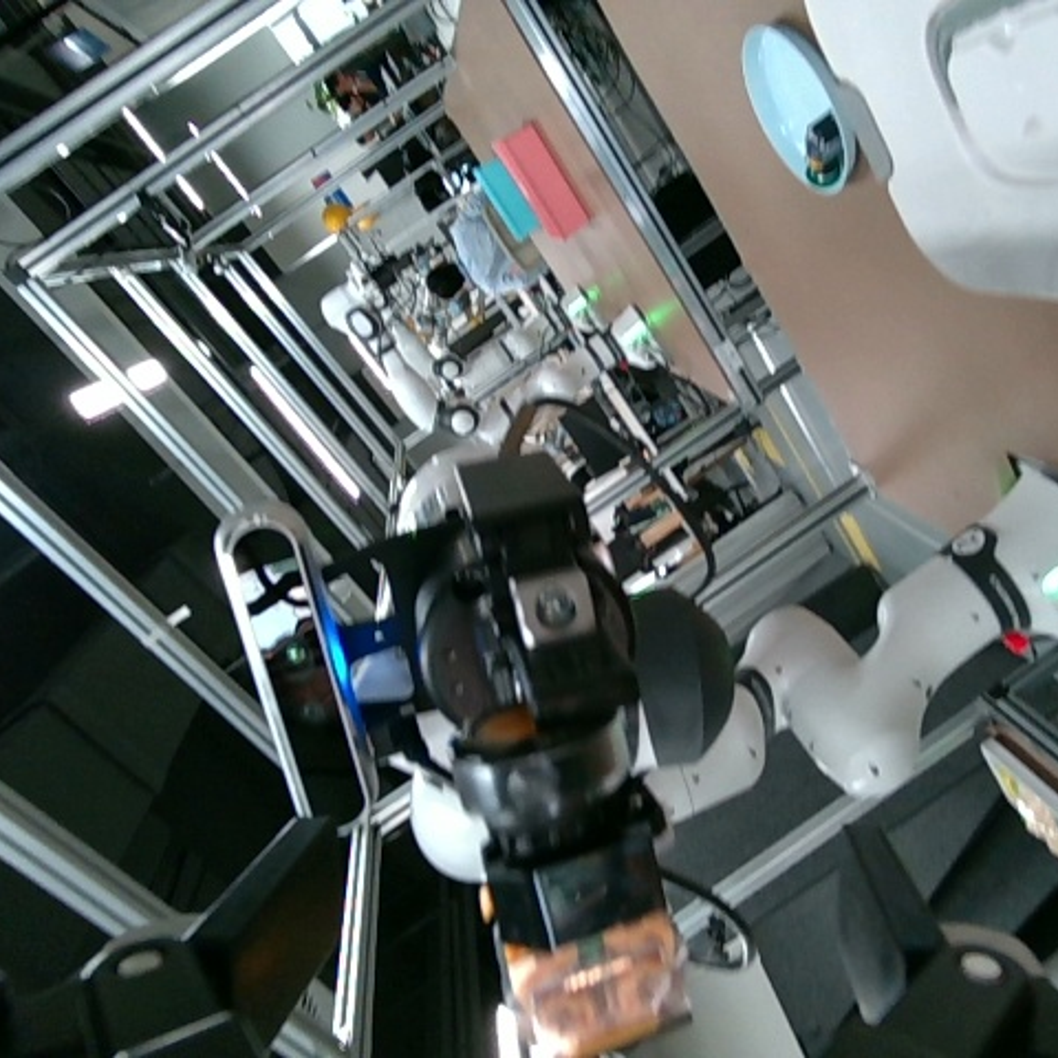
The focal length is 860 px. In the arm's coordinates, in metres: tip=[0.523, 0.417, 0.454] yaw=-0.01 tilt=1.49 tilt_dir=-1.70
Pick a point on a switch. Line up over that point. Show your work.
Switch: at (587, 955)
Going straight down, the gripper lands at: (597, 842)
Offset right in the image: about 0.016 m
Offset up in the image: about 0.002 m
Image right, in the arm's axes = (cos(yaw), sin(yaw)) = (cos(-0.01), sin(-0.01)) = (1.000, -0.010)
Image up, in the arm's axes = (-sin(yaw), cos(yaw)) = (0.010, 1.000)
Move = offset right * image right + offset up * image up = 0.016 * (1.000, -0.010) + 0.002 * (0.010, 1.000) = (0.016, 0.002) m
Goal = tip + move = (0.523, 0.417) + (0.016, 0.002) = (0.539, 0.419) m
Distance to move = sqrt(0.016^2 + 0.002^2) = 0.016 m
Lined up already (within 0.02 m)? 0.016 < 0.02, so yes
